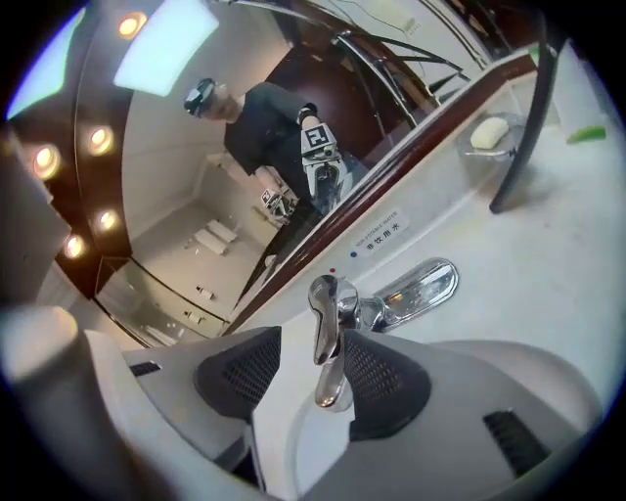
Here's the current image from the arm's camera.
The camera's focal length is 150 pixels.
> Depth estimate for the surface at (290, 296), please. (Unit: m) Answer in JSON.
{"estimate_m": 0.338}
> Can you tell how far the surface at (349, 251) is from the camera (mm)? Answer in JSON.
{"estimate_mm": 248}
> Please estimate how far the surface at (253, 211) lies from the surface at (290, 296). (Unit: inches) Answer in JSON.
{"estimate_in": 63.2}
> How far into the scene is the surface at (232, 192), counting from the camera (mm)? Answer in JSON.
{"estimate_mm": 1509}
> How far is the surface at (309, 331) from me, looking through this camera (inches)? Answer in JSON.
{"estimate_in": 12.5}
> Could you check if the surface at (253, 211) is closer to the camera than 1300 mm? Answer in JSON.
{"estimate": false}
